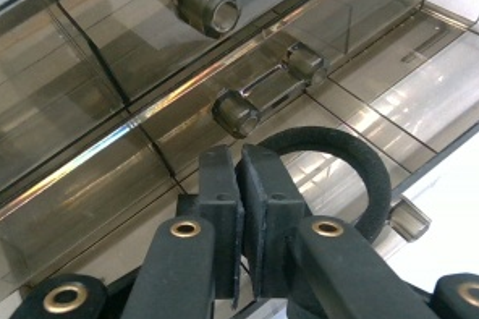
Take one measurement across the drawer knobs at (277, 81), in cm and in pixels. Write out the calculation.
Physical size ≈ 3.5 cm
Opposite edges: (219, 123), (317, 54)
Size in pixels = √((317 - 219)² + (123 - 54)²) = 120 px
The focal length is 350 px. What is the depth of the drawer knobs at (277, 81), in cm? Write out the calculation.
Distance from the camera = focal length · physical size / size in pixels = 350 · 3.5 / 120 = 10.2 cm
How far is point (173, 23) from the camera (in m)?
0.080
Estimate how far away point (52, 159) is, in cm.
7.3
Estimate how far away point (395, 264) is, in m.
0.121
